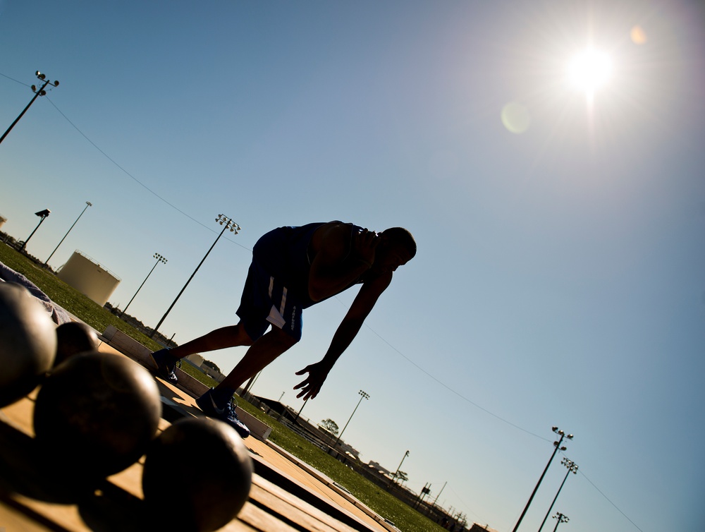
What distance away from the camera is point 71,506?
3.28 feet

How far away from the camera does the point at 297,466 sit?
17.9 ft

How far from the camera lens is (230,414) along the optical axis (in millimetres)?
3467

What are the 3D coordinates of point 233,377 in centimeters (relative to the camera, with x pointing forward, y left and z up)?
(347, 92, -86)

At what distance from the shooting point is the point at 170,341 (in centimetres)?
5919

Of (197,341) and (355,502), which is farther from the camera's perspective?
(355,502)

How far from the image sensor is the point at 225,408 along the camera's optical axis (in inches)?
134

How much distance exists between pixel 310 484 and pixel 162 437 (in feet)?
10.9

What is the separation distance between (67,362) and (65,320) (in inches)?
87.4

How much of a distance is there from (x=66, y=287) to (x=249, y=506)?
152 feet

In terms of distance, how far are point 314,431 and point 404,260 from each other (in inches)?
2674

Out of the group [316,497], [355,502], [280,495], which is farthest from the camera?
[355,502]

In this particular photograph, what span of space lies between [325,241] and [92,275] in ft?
220

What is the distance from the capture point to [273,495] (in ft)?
7.34

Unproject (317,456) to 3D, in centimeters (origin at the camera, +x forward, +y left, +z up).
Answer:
(2773, 215, -1172)

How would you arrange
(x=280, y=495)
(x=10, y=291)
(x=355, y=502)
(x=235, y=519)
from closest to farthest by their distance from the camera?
(x=10, y=291) → (x=235, y=519) → (x=280, y=495) → (x=355, y=502)

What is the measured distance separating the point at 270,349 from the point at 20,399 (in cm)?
220

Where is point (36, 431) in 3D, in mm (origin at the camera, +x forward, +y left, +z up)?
(1198, 843, -441)

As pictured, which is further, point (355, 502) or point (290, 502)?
point (355, 502)

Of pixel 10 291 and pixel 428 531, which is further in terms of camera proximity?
pixel 428 531

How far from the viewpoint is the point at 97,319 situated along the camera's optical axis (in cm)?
1638

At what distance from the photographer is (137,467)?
4.91ft

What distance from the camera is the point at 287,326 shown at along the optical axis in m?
3.54
